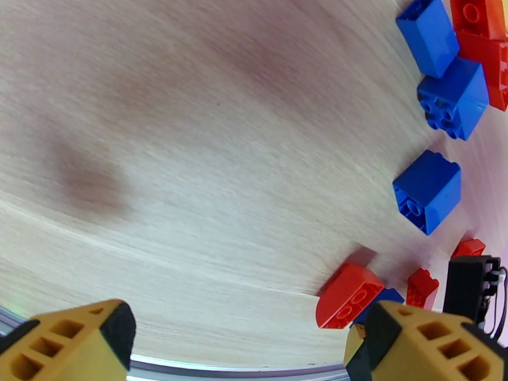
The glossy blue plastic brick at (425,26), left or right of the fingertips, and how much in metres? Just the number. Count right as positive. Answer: 0.087
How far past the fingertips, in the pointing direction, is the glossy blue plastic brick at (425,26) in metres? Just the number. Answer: 0.069
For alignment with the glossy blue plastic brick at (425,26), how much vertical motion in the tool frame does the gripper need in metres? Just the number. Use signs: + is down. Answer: -0.106
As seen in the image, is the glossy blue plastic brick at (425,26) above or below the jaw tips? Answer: above
